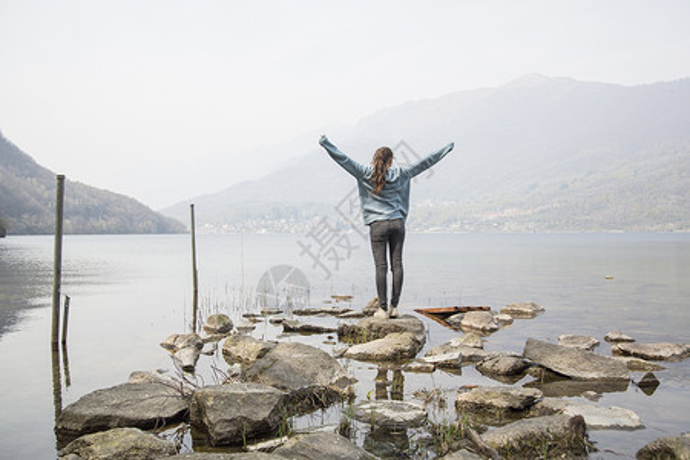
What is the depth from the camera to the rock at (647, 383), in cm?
694.1
